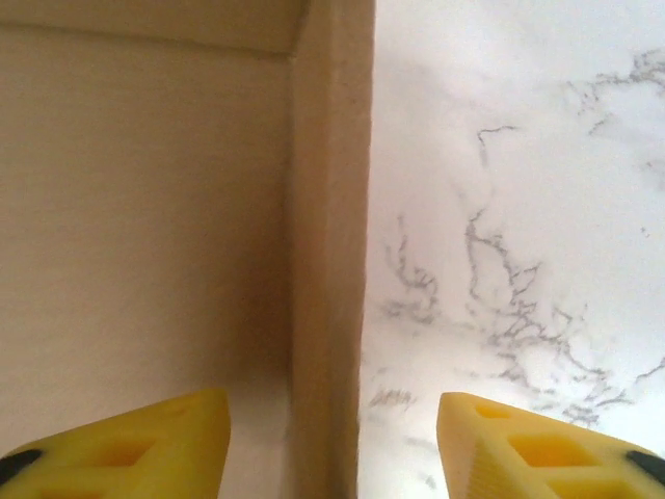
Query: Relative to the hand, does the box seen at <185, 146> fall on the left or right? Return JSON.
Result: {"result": "left"}
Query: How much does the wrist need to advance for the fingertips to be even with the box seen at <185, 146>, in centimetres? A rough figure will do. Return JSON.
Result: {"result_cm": 4}
